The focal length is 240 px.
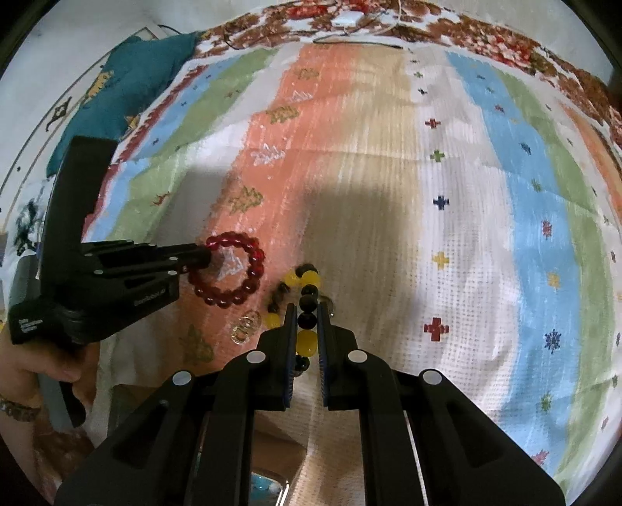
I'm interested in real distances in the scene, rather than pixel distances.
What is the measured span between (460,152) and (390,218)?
12.2 centimetres

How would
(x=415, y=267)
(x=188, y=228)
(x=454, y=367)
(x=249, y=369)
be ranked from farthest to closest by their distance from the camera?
(x=188, y=228)
(x=415, y=267)
(x=454, y=367)
(x=249, y=369)

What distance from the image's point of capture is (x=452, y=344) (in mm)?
147

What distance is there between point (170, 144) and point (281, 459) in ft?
1.447

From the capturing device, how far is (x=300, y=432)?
146mm

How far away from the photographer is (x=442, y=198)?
19.6cm

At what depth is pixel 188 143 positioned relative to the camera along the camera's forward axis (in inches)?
11.14

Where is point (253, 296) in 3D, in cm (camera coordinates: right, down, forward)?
(-4.7, 3.4, 19.3)

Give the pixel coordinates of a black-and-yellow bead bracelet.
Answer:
(306,311)

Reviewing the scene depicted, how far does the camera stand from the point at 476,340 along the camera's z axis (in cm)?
14.2

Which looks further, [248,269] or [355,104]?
[355,104]

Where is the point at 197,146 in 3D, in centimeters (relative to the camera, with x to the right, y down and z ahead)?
(-15.2, -14.6, 27.3)

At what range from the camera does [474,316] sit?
0.150 meters

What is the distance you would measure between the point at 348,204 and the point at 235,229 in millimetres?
108

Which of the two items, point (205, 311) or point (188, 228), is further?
point (188, 228)

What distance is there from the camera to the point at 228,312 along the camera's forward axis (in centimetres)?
19.1

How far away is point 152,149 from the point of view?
332 millimetres

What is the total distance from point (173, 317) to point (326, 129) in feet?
0.862
